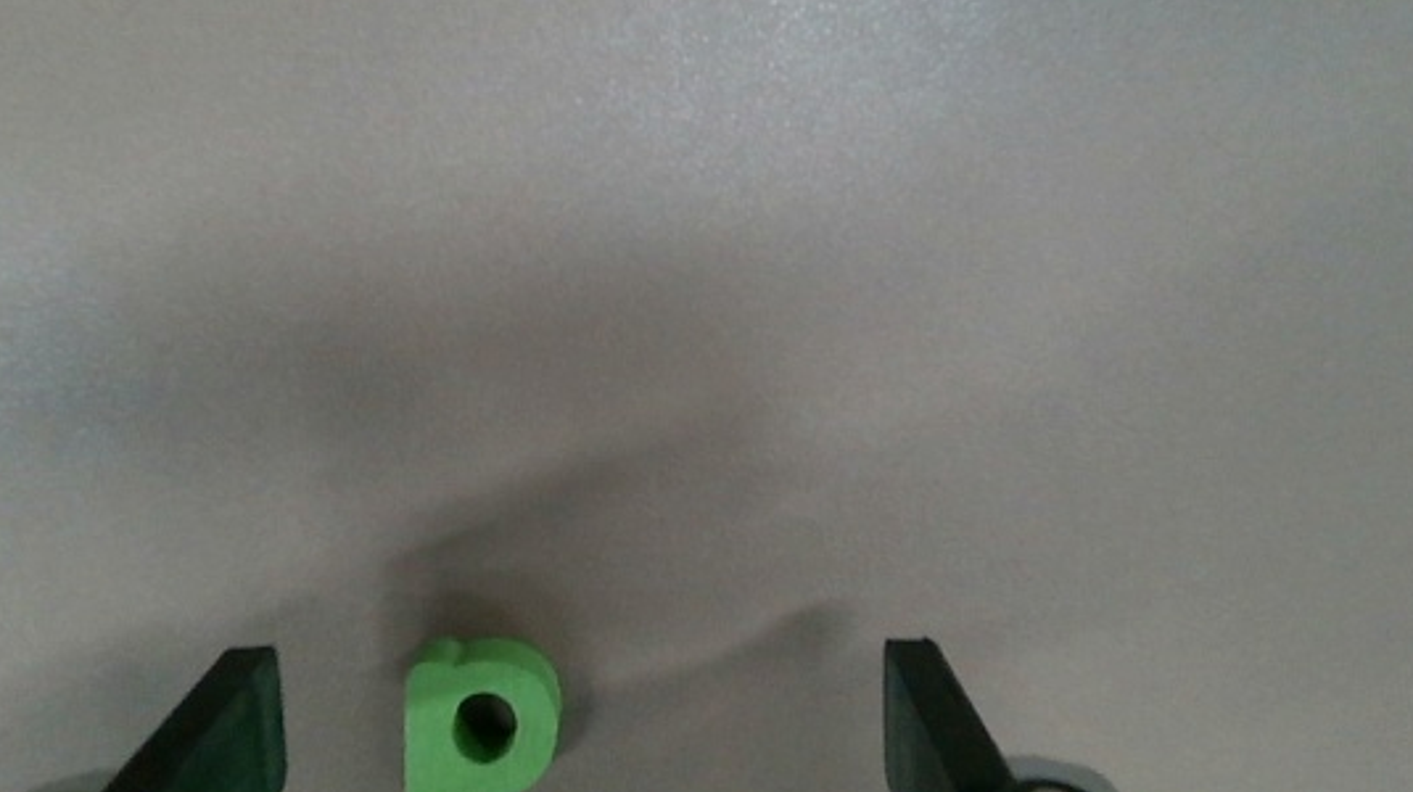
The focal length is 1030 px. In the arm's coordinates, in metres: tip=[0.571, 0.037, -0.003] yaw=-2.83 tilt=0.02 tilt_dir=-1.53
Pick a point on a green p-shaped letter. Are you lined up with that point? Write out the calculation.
Green p-shaped letter: pixel (479, 698)
Going straight down, the gripper lands at: (586, 648)
Offset right in the image ≈ -0.018 m
Offset up in the image ≈ -0.008 m
Image right, in the arm's axes = (cos(yaw), sin(yaw)) = (cos(-2.83), sin(-2.83)) = (-0.952, -0.307)
Image up, in the arm's axes = (-sin(yaw), cos(yaw)) = (0.307, -0.952)
Move = offset right × image right + offset up × image up = -0.018 × (-0.952, -0.307) + (-0.008) × (0.307, -0.952) = (0.015, 0.013) m
New position = tip + move = (0.571, 0.037) + (0.015, 0.013) = (0.586, 0.050) m
Length of the move = √(0.015² + 0.013²) = 0.01985 m
Lined up (within 0.02 m)? 0.01985 < 0.02, so yes
